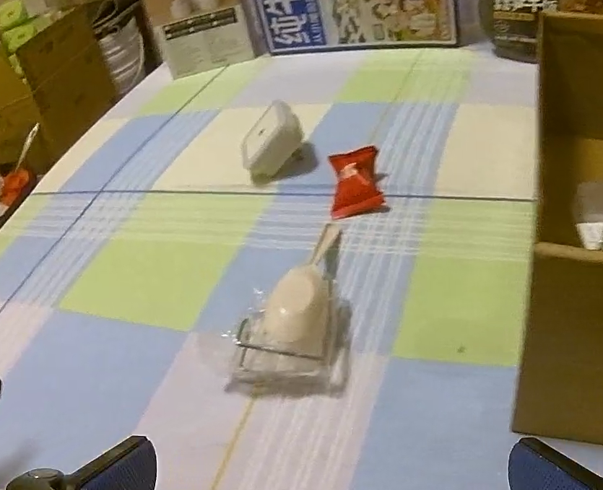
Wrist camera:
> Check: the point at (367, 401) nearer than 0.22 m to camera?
No
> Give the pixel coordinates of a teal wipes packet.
No teal wipes packet in this image
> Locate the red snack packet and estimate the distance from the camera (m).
(354, 182), 0.450 m
